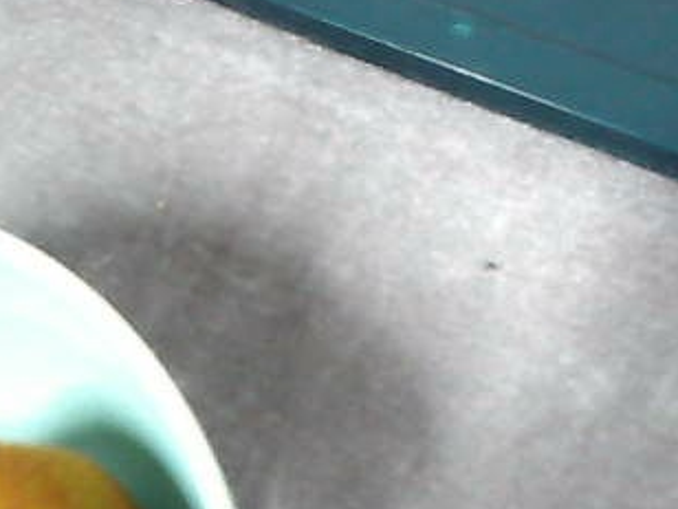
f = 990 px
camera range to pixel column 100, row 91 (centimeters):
18.9
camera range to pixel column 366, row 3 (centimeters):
17.9
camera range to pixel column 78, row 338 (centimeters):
13.8
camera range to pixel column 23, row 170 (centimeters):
18.8
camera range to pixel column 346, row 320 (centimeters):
17.1
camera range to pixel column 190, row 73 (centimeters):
18.7
